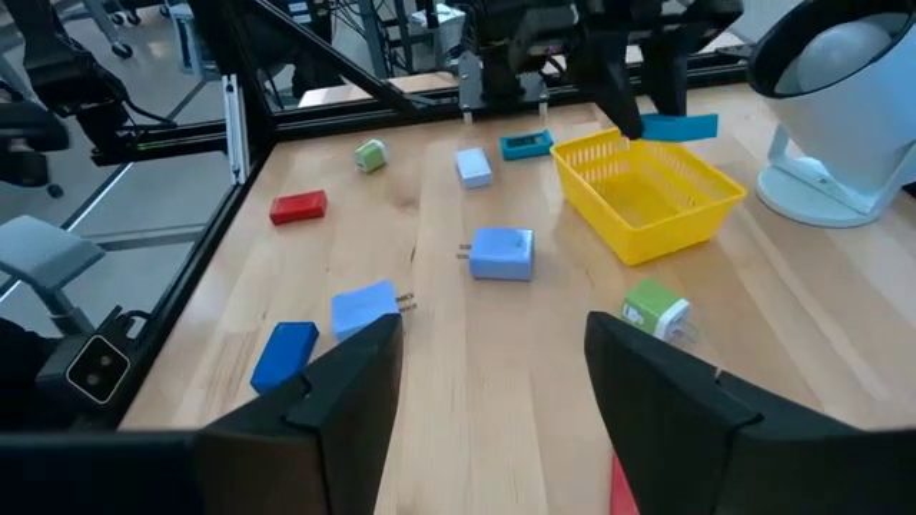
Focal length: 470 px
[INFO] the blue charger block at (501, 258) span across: 56 mm
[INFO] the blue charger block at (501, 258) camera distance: 412 mm
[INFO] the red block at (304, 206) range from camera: 536 mm
